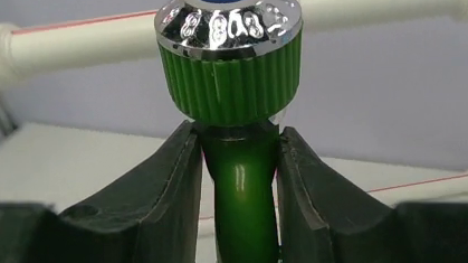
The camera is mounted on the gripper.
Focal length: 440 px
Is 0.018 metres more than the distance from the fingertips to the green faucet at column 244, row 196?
No
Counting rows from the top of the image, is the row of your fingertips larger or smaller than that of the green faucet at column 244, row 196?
Smaller
